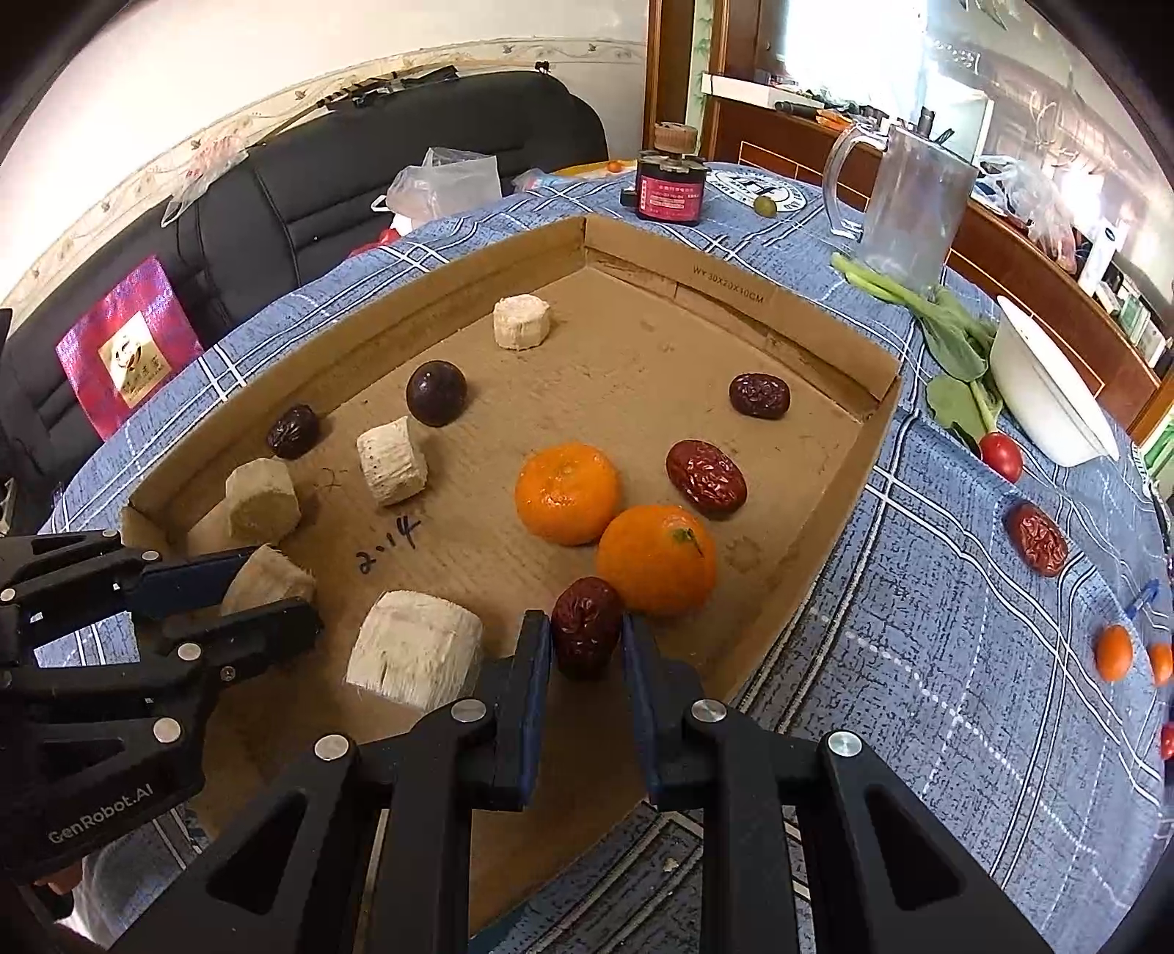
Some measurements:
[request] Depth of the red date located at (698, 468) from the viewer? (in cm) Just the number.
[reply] 15.3
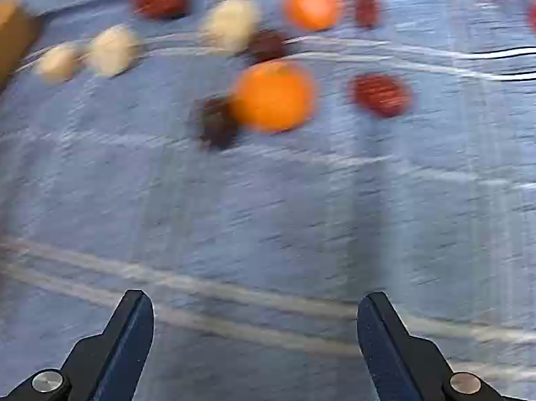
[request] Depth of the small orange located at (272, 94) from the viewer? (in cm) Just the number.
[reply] 18.9
